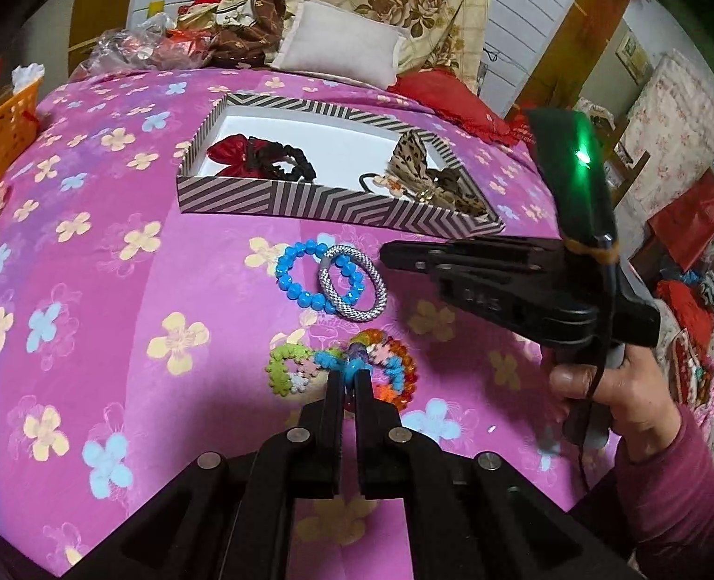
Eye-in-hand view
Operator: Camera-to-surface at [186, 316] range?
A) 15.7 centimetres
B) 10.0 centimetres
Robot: A
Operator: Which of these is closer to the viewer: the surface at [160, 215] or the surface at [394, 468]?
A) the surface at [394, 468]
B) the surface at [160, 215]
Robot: A
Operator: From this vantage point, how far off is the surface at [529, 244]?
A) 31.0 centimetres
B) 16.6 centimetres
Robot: B
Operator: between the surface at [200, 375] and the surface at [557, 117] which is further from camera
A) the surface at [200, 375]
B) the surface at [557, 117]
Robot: A
